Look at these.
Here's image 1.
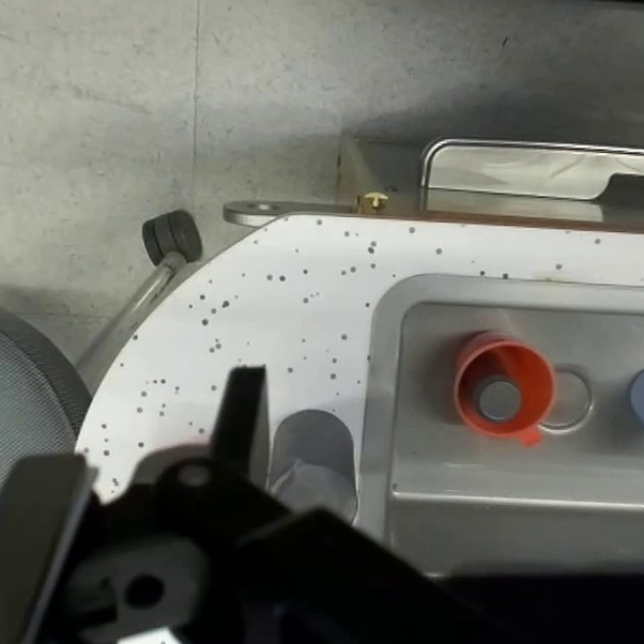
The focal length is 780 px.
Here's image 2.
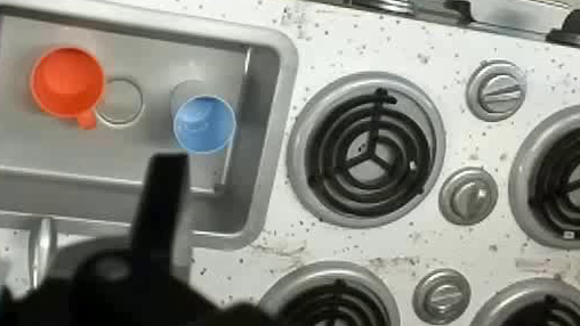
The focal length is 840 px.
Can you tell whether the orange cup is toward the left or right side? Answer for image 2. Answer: left
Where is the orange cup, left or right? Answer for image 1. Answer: right
